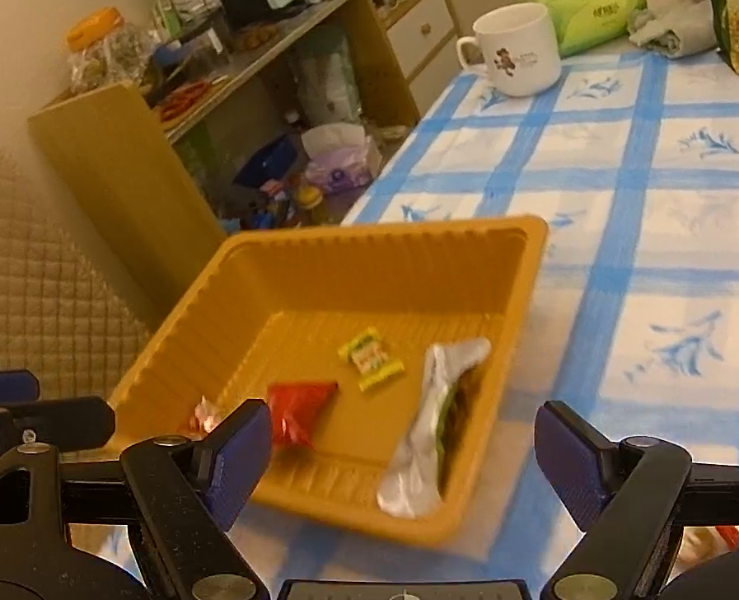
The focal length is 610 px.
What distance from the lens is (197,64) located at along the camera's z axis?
3.327 feet

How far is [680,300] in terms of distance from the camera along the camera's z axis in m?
0.363

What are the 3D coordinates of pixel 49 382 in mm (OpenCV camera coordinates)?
(-530, 141, 917)

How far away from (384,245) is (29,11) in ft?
3.329

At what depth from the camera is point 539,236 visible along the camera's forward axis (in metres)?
0.359

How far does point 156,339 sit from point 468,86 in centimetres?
47.9

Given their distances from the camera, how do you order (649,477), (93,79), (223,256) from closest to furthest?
(649,477), (223,256), (93,79)

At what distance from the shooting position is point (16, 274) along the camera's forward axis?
0.873 metres

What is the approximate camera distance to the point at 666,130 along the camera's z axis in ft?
1.617

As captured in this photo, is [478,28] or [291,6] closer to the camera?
[478,28]

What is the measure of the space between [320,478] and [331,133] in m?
0.974

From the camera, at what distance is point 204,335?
46.9 centimetres

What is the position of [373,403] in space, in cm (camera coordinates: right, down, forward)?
(0.2, 6.9, 40.7)

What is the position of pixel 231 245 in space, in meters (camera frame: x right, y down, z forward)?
(-0.115, -0.045, 0.504)

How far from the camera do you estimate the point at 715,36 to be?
1.768ft

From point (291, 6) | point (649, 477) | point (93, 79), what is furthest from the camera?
point (291, 6)

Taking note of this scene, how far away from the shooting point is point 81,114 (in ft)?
2.968

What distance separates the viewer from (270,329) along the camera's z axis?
1.668 feet

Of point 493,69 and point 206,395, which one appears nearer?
point 206,395

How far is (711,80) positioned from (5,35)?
1162 millimetres

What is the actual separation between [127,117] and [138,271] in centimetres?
44.2

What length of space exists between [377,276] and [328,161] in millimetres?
833
